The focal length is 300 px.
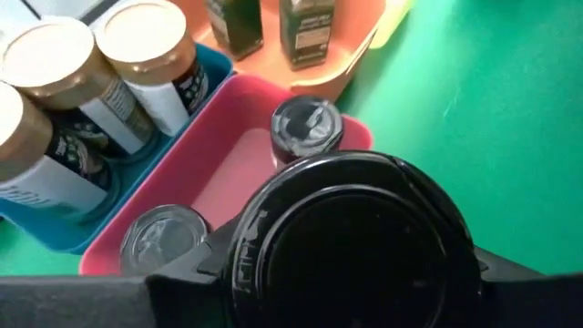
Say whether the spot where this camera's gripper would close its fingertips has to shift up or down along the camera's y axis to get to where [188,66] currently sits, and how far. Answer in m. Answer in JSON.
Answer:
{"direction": "up", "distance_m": 0.091}

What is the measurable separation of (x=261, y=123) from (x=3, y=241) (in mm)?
244

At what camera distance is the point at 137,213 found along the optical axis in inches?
8.01

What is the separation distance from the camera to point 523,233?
0.843 feet

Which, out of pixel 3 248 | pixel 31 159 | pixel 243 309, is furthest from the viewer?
pixel 3 248

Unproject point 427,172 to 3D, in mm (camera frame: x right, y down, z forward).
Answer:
(127, 5, 281)

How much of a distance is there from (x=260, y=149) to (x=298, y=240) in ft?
0.742

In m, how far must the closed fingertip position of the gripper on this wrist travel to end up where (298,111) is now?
0.085

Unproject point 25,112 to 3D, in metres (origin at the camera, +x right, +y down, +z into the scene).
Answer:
(-0.155, -0.031, 0.168)

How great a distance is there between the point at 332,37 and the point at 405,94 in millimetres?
104

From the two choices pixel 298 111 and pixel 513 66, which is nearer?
pixel 298 111

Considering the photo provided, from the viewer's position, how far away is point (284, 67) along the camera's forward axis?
1.064 feet

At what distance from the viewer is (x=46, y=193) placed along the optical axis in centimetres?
19.6

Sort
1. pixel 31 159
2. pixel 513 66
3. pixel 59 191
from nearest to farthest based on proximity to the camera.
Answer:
pixel 31 159 → pixel 59 191 → pixel 513 66

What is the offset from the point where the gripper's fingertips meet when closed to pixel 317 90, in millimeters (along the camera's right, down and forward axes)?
(8, -78, 119)

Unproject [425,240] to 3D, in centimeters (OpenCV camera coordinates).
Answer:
(2.7, 1.5, 6.1)

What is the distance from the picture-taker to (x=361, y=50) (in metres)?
0.243

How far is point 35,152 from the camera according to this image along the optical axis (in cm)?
17.5

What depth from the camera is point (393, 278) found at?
2.42 inches

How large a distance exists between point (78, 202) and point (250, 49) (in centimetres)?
22.0

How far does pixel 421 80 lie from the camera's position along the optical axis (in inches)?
12.85

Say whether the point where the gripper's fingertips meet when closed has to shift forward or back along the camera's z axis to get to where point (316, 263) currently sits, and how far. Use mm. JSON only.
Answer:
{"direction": "back", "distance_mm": 47}

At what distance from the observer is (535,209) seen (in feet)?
0.874

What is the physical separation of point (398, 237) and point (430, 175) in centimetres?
24.3

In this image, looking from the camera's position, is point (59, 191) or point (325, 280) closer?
point (325, 280)

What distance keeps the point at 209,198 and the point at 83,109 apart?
0.379ft

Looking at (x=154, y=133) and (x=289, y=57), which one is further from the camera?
(x=289, y=57)
